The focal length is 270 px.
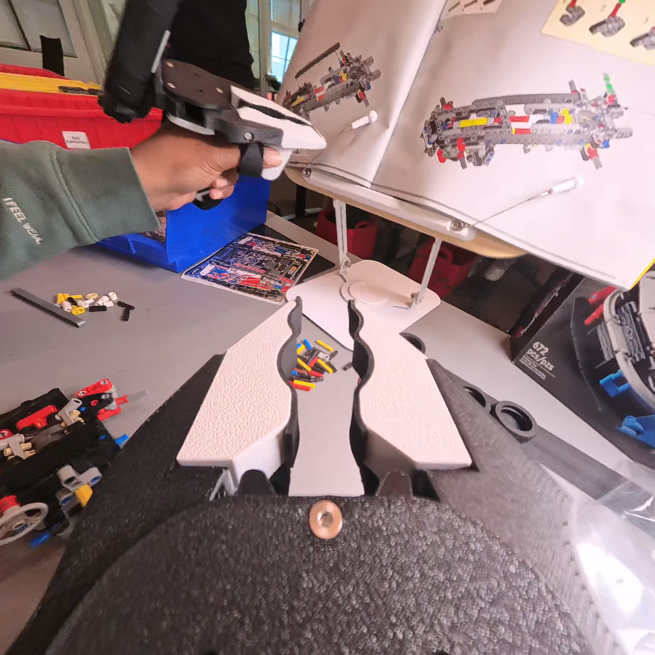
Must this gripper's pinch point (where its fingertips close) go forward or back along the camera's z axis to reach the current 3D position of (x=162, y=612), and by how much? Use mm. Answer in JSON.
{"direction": "back", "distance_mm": 113}

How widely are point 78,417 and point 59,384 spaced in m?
0.09

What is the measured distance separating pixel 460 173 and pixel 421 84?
103 mm

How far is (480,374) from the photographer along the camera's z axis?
1.135ft

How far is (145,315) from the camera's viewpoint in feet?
1.14

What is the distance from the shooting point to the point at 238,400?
7.8 cm

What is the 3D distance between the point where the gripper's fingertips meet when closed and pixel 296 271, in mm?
339

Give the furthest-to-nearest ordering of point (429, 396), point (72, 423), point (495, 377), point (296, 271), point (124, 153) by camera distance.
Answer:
point (296, 271) → point (495, 377) → point (124, 153) → point (72, 423) → point (429, 396)

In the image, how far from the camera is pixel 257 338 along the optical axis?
103mm

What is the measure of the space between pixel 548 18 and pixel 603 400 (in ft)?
1.14

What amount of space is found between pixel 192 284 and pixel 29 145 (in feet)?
0.71

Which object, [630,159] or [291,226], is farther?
[291,226]

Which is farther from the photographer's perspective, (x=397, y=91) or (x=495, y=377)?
(x=495, y=377)

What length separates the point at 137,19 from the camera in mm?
183

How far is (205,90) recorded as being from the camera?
23.2cm

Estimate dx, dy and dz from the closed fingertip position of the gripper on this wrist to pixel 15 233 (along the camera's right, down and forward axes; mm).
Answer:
(-235, -56, 54)

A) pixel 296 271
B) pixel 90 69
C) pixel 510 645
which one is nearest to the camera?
pixel 510 645

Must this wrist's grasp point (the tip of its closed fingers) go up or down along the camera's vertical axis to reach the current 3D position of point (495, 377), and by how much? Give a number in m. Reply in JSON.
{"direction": "down", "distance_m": 0.077}

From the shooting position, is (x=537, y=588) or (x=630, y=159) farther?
(x=630, y=159)

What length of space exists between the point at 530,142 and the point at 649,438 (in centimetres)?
29.9

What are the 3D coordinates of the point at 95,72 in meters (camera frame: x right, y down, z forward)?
(-4.069, -4.470, 4.824)

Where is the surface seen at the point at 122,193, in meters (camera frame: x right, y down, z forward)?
(-0.173, -0.113, 0.232)

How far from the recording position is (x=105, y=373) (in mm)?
278

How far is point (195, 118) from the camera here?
0.23 meters

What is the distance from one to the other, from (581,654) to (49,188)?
0.33m

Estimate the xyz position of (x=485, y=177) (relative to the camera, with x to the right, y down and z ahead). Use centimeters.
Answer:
(13.7, -13.0, 23.9)

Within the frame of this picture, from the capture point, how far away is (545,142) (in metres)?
0.22
